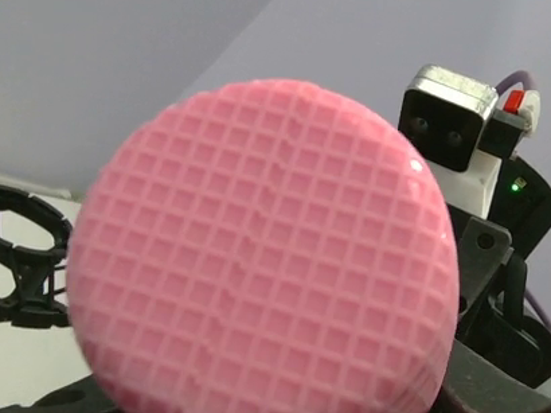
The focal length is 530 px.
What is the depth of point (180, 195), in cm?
7.3
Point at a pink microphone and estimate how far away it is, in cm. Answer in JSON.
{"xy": [262, 271], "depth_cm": 7.0}
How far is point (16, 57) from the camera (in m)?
0.680
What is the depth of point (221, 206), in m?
0.072
